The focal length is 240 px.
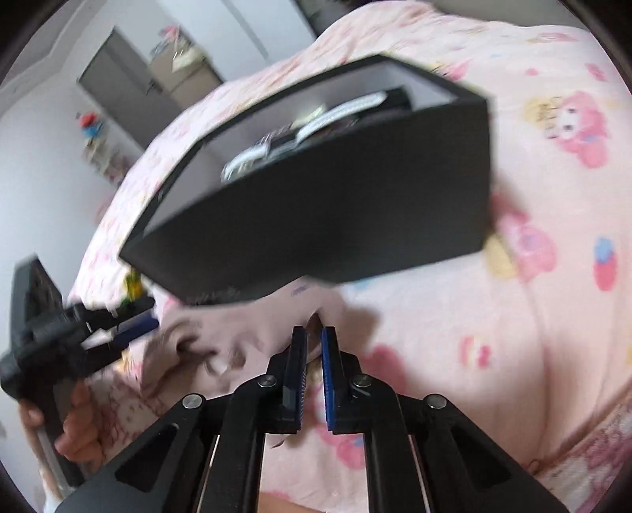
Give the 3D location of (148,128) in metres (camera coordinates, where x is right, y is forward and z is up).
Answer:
(-1.903, 1.999, 1.625)

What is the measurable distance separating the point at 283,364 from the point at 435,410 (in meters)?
0.06

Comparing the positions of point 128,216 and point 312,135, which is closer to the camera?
point 312,135

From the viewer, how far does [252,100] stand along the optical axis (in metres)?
0.61

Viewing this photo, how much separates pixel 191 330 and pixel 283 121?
293 mm

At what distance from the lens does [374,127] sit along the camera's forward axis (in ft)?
0.32

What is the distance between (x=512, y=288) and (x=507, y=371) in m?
0.06

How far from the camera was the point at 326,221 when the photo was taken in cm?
14.7

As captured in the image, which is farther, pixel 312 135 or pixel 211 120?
pixel 211 120

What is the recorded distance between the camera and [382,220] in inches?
5.63

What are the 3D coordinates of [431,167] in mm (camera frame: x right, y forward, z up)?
(62, 110, 53)

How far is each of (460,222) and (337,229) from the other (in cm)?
8.4

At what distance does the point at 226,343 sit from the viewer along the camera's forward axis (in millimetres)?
192

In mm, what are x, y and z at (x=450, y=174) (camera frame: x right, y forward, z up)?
(76, 112, 52)

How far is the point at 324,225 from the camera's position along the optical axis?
0.15m

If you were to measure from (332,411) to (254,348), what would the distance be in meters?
0.12

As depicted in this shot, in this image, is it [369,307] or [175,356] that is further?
[175,356]

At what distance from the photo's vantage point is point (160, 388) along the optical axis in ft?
0.63

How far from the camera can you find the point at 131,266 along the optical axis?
7.53 inches

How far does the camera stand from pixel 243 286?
207mm

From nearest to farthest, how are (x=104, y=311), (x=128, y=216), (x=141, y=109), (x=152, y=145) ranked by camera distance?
(x=104, y=311) < (x=128, y=216) < (x=152, y=145) < (x=141, y=109)

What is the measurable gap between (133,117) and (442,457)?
128.86 inches

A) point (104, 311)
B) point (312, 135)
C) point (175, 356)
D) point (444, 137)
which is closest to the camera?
point (444, 137)
